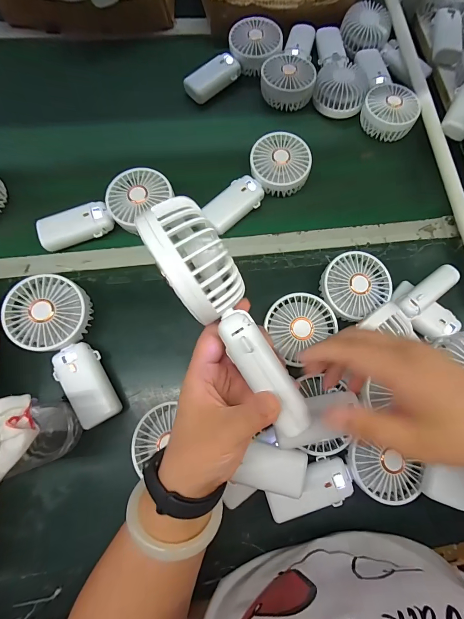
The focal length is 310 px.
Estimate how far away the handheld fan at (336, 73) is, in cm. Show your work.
Opposite edges: (338, 28), (333, 119)
Physical span ≈ 15.5 cm
Span in pixels = √((338 - 333)² + (119 - 28)²) = 91 px
Depth = focal length · physical span / span in pixels = 310 · 15.5 / 91 = 52.8 cm
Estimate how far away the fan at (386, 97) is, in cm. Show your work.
Opposite edges: (377, 49), (385, 142)
Physical span ≈ 15.6 cm
Span in pixels = √((385 - 377)² + (142 - 49)²) = 93 px
Depth = focal length · physical span / span in pixels = 310 · 15.6 / 93 = 52.0 cm
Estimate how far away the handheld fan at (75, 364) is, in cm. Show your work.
Opposite edges: (16, 283), (121, 411)
Physical span ≈ 19.7 cm
Span in pixels = √((121 - 16)² + (411 - 283)²) = 166 px
Depth = focal length · physical span / span in pixels = 310 · 19.7 / 166 = 36.8 cm
